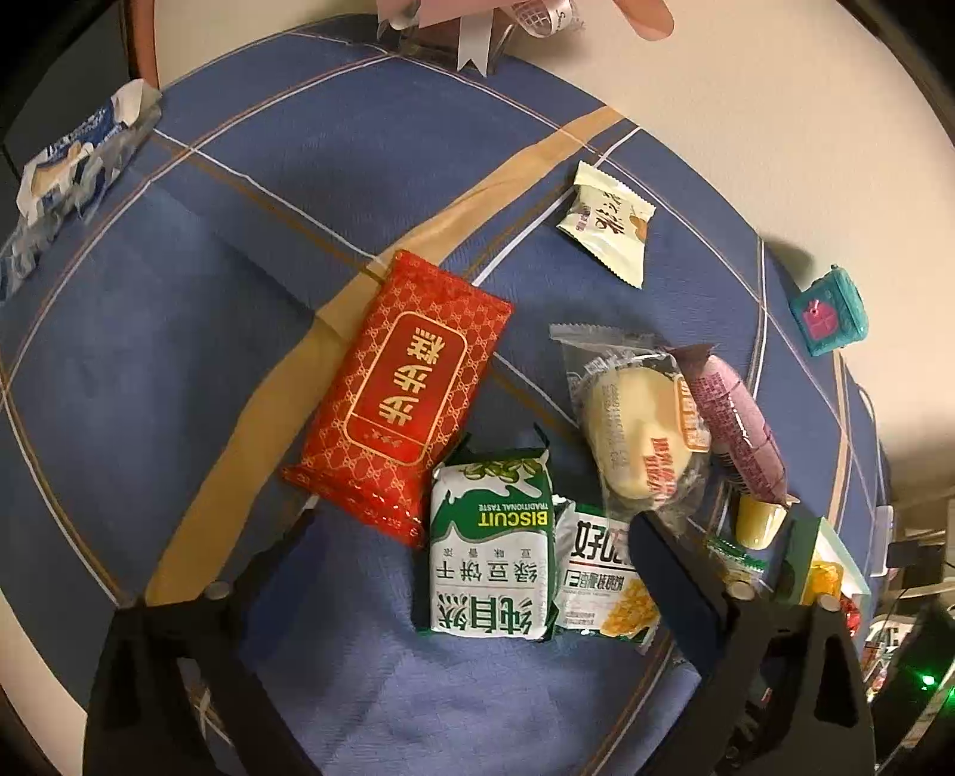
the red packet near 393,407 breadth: 2.1 inches
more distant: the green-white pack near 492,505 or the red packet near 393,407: the red packet
